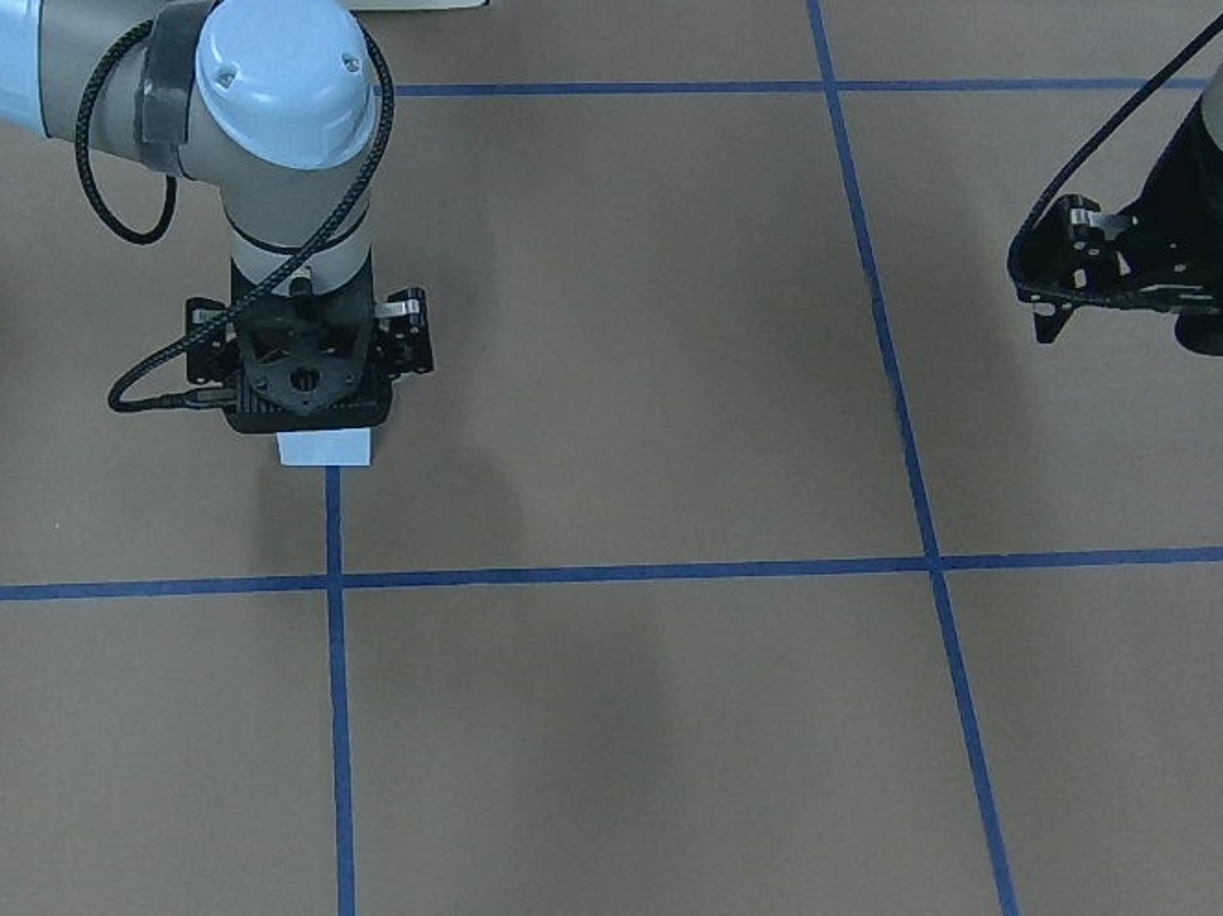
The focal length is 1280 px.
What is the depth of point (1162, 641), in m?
0.844
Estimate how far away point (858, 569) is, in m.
0.852
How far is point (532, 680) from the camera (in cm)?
81.2
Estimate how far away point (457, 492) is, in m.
0.863
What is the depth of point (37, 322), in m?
0.901
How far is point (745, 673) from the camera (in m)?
0.821
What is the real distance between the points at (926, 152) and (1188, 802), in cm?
50.3
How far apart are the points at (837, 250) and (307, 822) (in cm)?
56.8
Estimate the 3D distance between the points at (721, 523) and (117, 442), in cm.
41.5
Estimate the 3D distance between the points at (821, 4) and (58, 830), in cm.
85.9
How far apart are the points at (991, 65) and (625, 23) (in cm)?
30.1
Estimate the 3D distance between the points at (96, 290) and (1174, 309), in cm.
67.2
